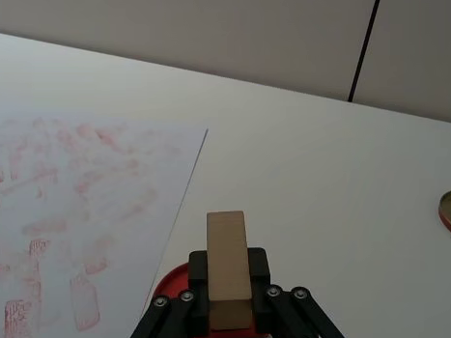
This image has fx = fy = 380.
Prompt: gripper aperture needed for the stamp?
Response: 0.7 in

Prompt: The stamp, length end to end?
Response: 1.9 in

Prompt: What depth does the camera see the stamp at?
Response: 6.2 in

